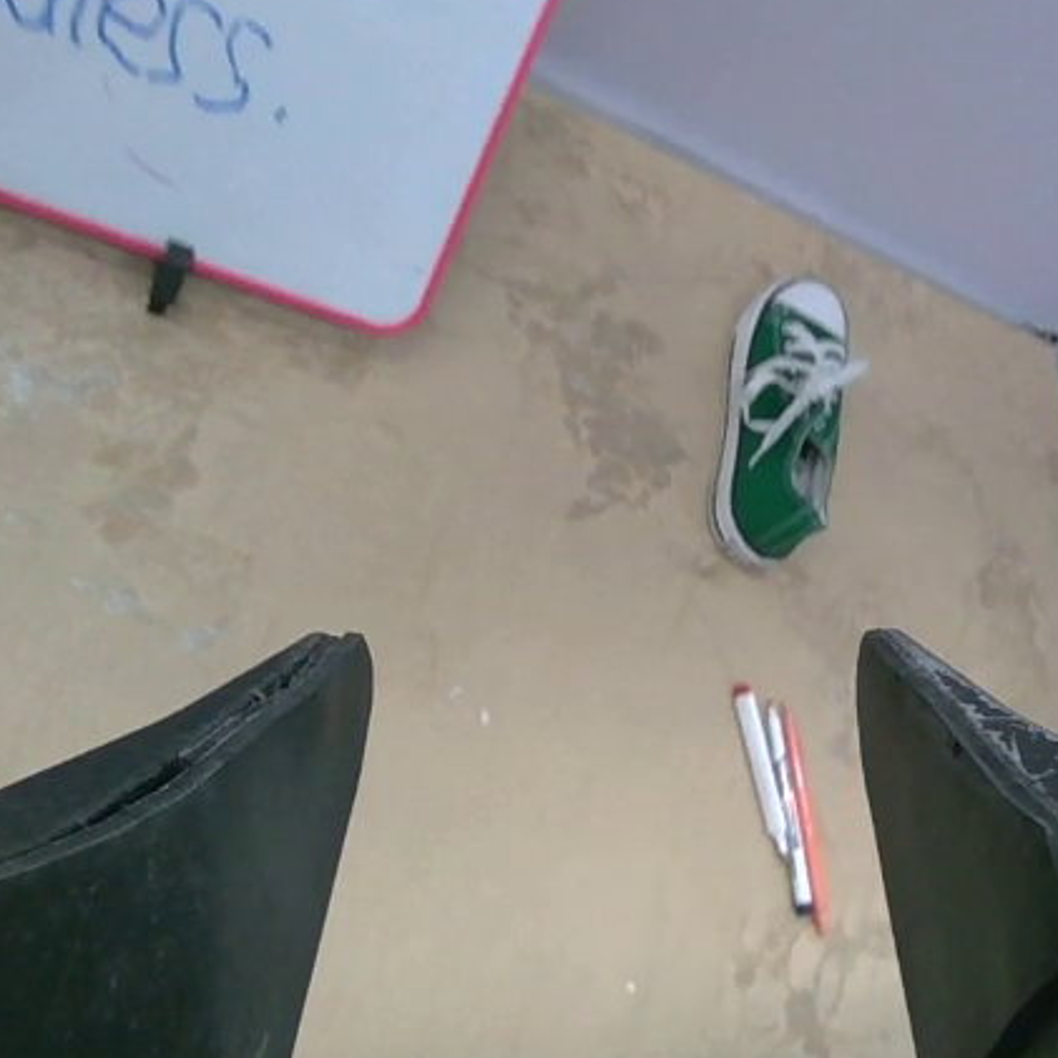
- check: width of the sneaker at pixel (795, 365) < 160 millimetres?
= Yes.
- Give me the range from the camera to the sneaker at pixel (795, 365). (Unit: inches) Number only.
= 30.5
